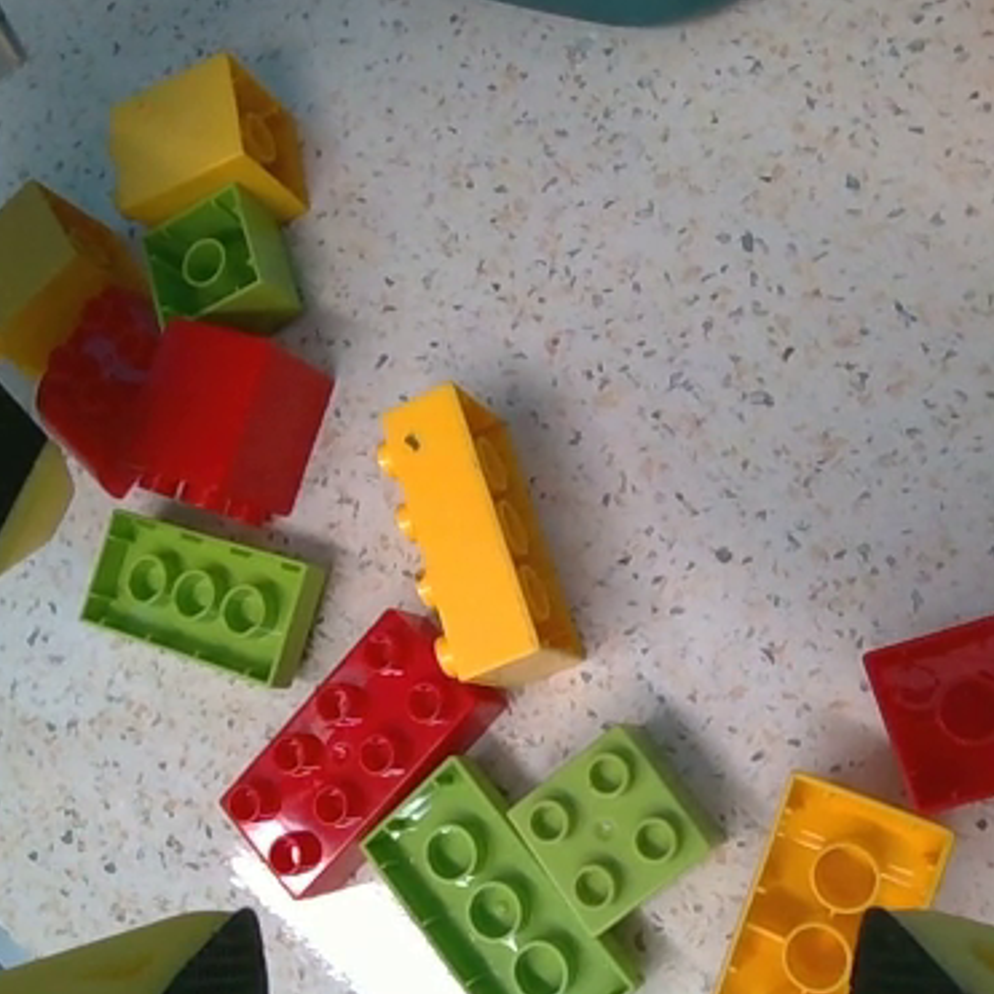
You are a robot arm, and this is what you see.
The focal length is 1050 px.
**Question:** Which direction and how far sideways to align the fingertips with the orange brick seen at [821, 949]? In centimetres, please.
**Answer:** Right by 5.1 cm

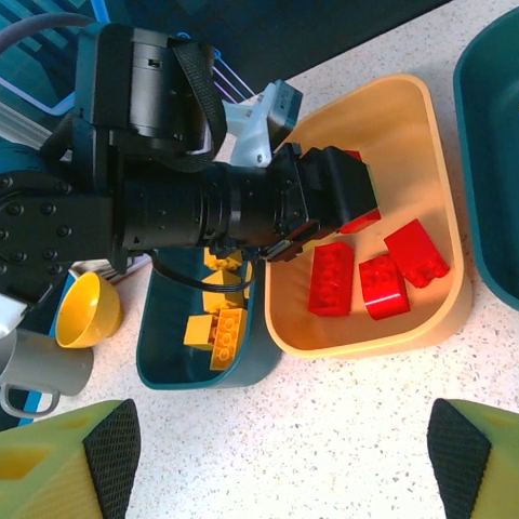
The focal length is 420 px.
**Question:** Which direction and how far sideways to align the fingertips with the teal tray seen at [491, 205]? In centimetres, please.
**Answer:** Right by 15.3 cm

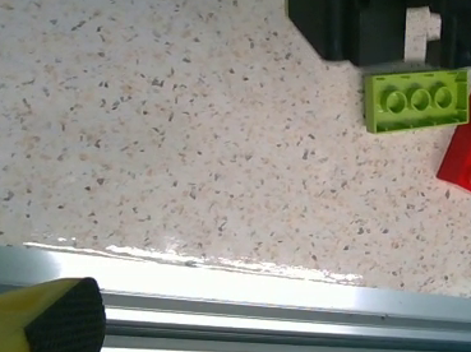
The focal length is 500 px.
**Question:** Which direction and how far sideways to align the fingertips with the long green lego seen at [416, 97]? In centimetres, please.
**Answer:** Right by 6.8 cm

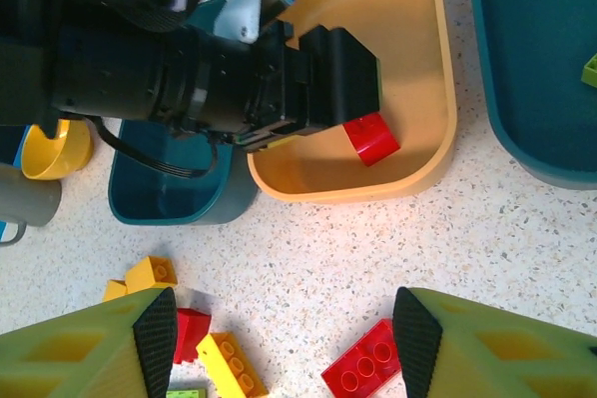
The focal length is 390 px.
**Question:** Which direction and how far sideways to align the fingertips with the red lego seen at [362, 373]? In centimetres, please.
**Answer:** Right by 5.6 cm

